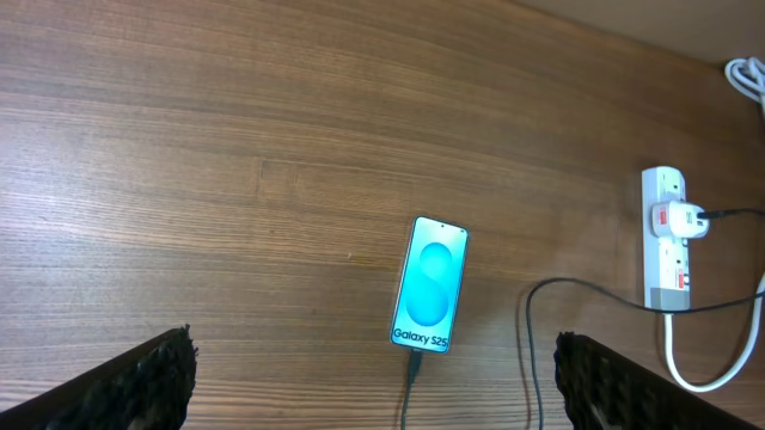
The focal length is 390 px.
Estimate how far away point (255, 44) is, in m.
0.428
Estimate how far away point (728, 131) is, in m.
0.647
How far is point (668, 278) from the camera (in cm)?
52.5
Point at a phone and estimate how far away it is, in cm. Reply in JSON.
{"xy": [434, 263], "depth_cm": 44.5}
